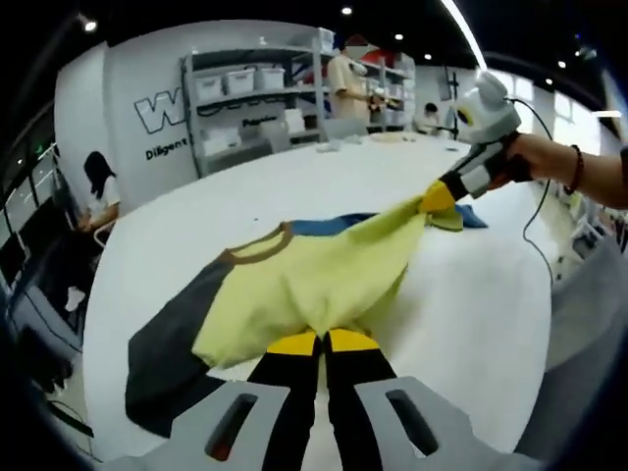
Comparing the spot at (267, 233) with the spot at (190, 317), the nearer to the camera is the spot at (190, 317).
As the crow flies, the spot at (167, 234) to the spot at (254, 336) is 41.2 cm.
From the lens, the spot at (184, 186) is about 77.0 cm away.
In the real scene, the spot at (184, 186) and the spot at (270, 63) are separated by 257.3 cm, point to point.
